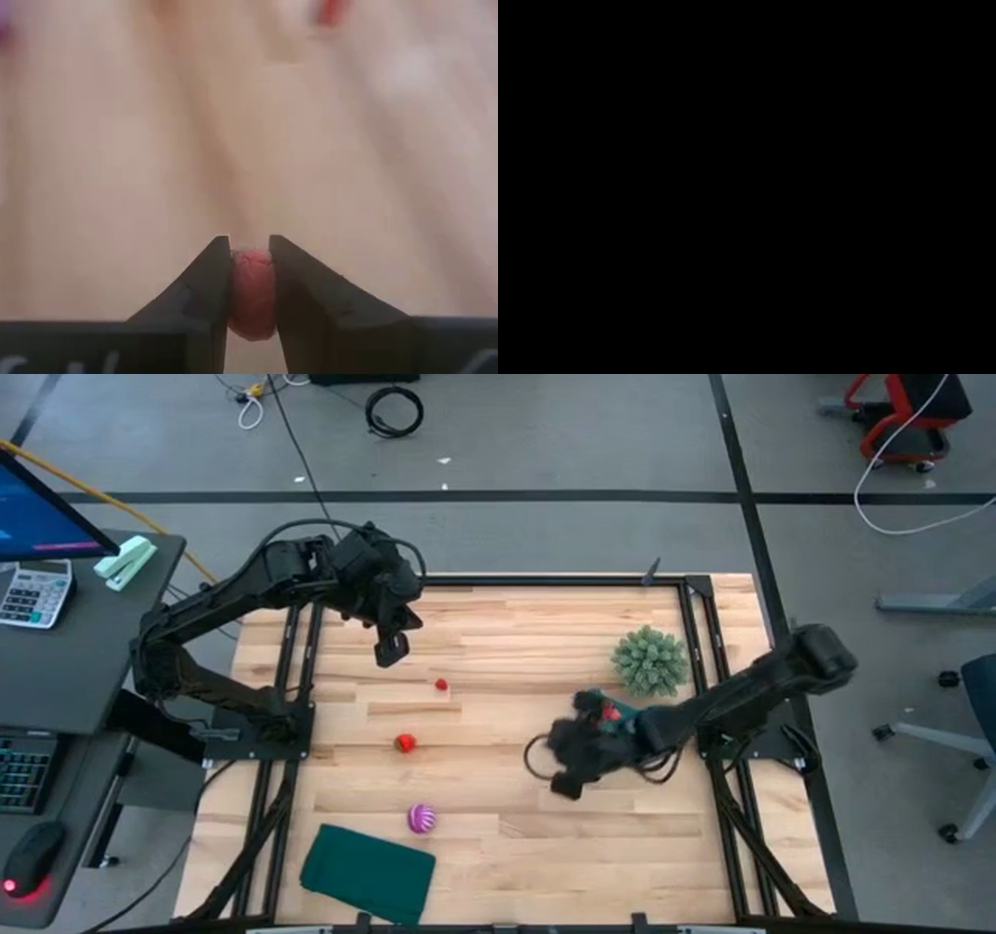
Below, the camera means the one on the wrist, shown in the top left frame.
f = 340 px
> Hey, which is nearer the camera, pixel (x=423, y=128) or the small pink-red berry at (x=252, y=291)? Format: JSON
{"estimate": "small pink-red berry at (x=252, y=291)"}
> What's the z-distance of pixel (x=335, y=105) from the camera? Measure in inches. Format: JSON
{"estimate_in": 10}
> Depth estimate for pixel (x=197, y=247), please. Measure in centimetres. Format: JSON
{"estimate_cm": 19}
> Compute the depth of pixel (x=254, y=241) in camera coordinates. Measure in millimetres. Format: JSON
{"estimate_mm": 199}
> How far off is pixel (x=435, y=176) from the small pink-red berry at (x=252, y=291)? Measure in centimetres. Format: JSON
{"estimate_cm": 20}
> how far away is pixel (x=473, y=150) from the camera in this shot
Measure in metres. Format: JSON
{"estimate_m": 0.26}
